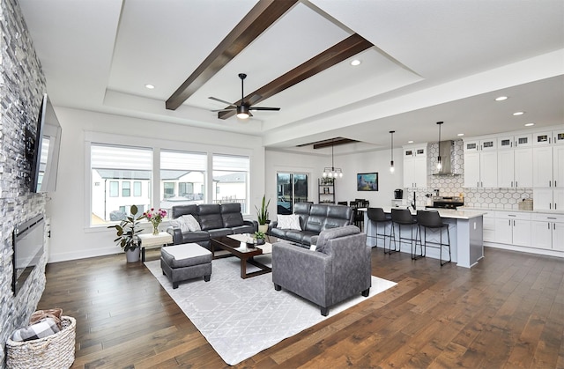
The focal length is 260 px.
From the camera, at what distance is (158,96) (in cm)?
548

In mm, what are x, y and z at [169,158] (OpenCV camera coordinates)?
(-2799, -637, 6500)

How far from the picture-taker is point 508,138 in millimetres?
6137

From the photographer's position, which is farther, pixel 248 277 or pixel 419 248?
pixel 419 248

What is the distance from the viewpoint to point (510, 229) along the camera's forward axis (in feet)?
19.5

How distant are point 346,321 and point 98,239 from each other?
5.29 m

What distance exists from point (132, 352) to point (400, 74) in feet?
16.0

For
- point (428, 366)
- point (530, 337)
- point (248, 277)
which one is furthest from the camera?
point (248, 277)

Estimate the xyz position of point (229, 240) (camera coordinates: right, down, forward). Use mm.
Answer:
(-1003, 1079, 4992)

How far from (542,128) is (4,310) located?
8.75m

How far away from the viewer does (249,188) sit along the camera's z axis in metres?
7.89

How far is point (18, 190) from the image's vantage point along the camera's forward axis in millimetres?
2283

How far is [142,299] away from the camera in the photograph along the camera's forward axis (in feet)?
11.1

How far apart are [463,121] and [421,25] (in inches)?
132

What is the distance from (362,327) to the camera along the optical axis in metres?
2.74

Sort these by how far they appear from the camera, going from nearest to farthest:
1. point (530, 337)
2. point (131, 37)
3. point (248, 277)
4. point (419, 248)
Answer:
point (530, 337) < point (131, 37) < point (248, 277) < point (419, 248)

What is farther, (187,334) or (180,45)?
(180,45)

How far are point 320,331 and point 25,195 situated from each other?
321 centimetres

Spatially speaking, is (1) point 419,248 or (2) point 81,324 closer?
(2) point 81,324

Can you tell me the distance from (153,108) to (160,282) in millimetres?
3681

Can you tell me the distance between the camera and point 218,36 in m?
3.25

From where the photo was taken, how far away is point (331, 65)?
3.67 m

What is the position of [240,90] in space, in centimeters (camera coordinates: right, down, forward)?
(-81, -183, 506)
